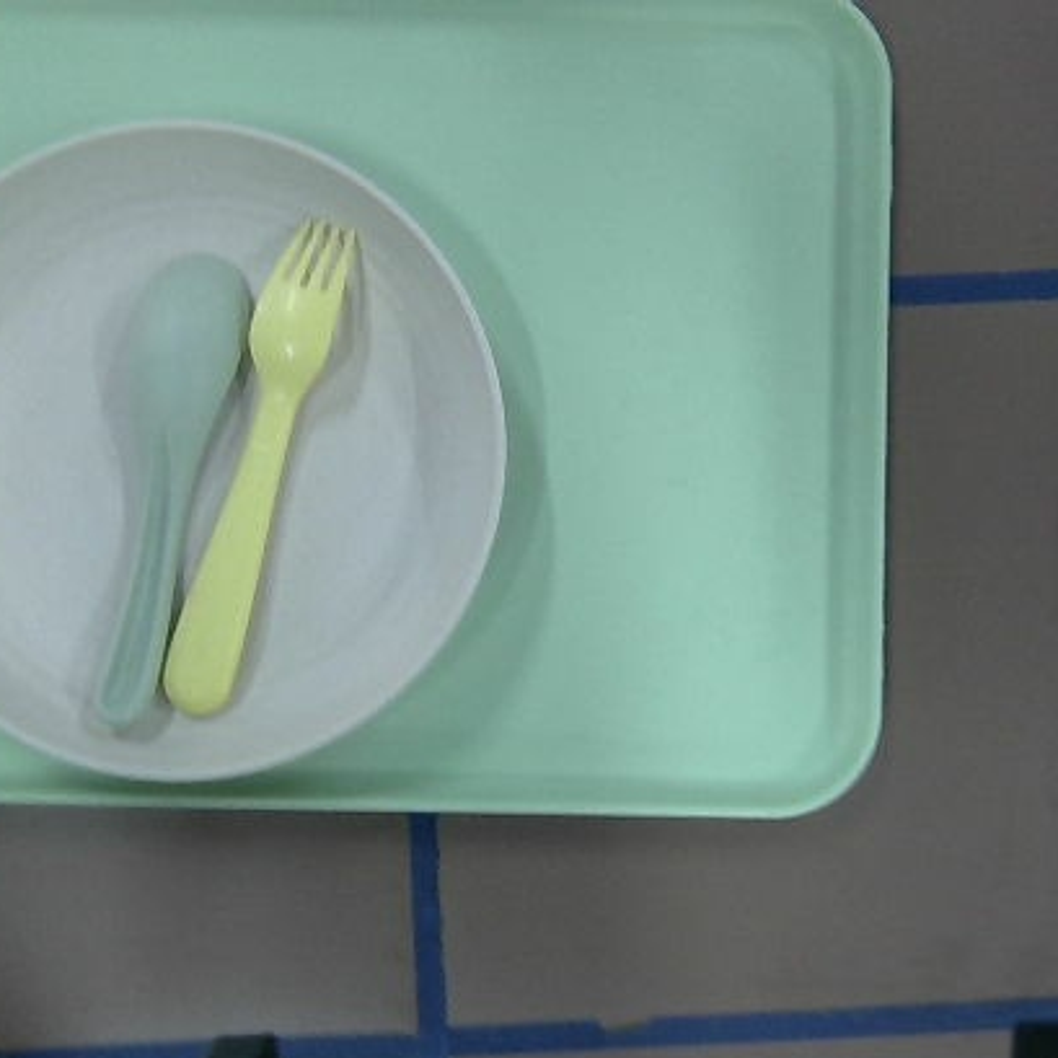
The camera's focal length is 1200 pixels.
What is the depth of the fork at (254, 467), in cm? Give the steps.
Real size: about 16.2 cm
Edges: (188, 712), (322, 220)
Size in pixels = sqrt((322 - 188)^2 + (712 - 220)^2) = 510 px
Distance from the camera = focal length * real size / size in pixels = 1200 * 16.2 / 510 = 38.1 cm
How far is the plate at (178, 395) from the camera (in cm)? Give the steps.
Real size: about 20.1 cm
Edges: (178, 122), (178, 779)
Size in pixels = 779 - 122 = 657 px
Distance from the camera = focal length * real size / size in pixels = 1200 * 20.1 / 657 = 36.7 cm
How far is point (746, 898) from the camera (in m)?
0.39
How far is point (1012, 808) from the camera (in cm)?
39.2
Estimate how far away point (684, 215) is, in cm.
39.2
